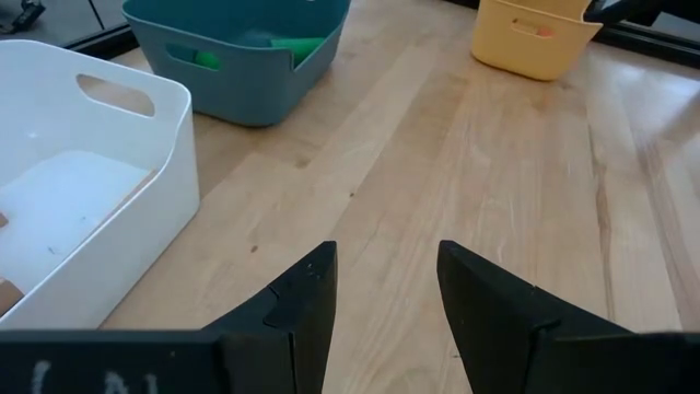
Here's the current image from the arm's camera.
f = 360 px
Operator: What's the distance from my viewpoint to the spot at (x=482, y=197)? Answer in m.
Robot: 0.284 meters
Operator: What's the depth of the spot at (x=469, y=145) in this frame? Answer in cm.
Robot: 33.1 centimeters
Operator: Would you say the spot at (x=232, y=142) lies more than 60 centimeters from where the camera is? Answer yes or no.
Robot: No
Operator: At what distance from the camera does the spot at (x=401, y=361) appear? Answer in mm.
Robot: 188 millimeters
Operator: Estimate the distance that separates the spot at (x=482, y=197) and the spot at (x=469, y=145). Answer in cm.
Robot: 6.9 centimeters
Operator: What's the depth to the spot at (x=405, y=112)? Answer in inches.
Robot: 14.1 inches
